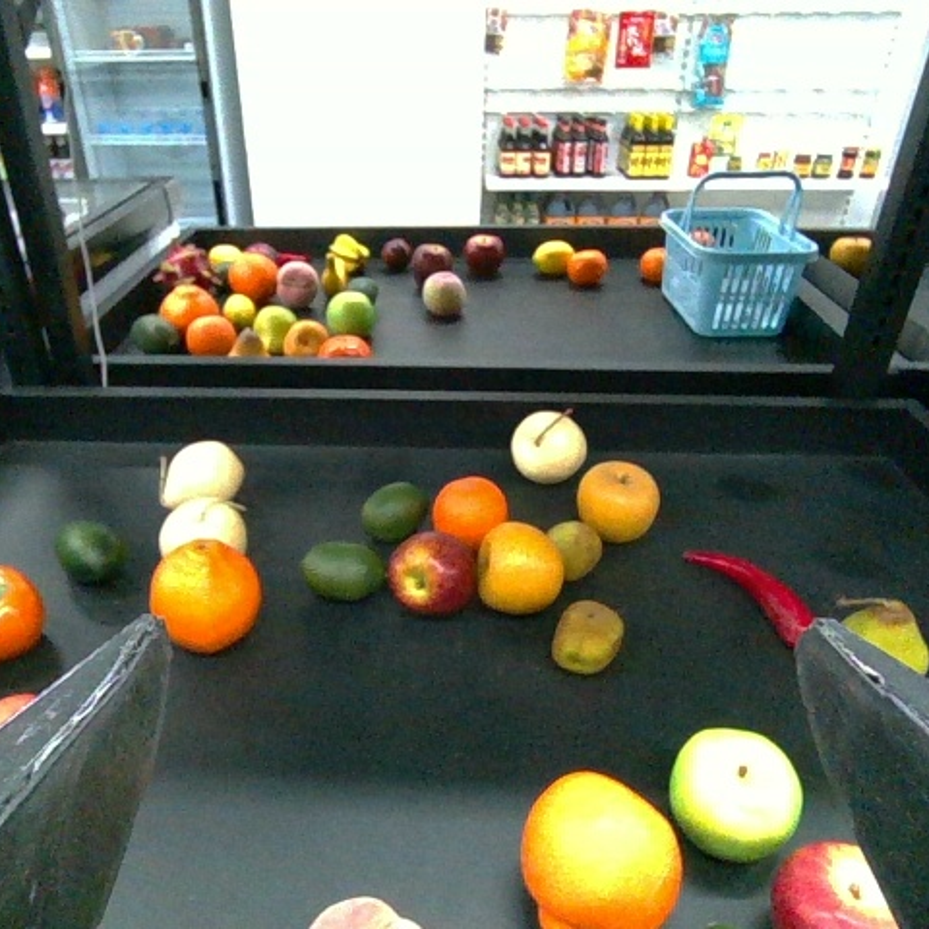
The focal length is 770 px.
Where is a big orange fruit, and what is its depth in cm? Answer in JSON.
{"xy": [600, 852], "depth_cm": 45.2}
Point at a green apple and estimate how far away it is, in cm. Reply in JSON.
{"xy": [734, 788], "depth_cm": 51.4}
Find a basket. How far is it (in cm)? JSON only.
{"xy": [734, 285], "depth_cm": 142.2}
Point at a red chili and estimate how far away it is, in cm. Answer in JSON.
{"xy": [782, 604], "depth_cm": 73.4}
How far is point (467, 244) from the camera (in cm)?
187.8
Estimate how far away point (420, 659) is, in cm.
69.5
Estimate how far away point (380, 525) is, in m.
0.834
